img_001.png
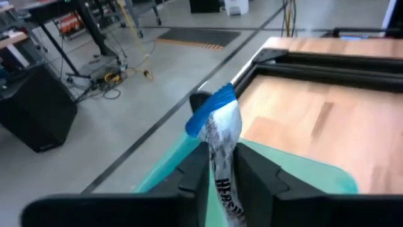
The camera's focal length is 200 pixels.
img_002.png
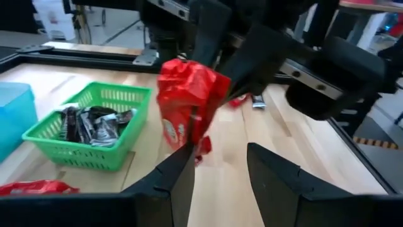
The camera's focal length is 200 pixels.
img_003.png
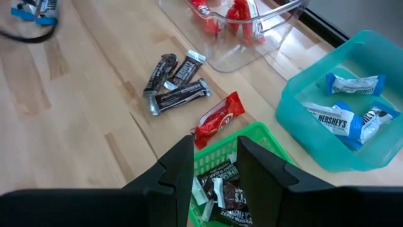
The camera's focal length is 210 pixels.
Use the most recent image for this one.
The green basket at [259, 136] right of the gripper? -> Yep
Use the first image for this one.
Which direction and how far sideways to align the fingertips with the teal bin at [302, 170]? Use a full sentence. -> Lining my fingers up with the teal bin at [302, 170] takes a sideways move of 88 mm right.
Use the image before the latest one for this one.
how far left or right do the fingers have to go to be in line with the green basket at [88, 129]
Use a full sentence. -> Compared with the fingertips, the green basket at [88, 129] sits off to the side by 164 mm left.
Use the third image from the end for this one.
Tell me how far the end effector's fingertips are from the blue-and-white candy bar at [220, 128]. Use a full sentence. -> The Euclidean distance from the gripper fingertips to the blue-and-white candy bar at [220, 128] is 16 mm.
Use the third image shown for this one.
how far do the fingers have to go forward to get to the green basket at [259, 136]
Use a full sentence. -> The gripper's remaining advance to be level with the green basket at [259, 136] is 110 mm.
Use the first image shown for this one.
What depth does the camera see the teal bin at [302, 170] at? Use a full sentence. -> The range from the camera to the teal bin at [302, 170] is 202 mm.
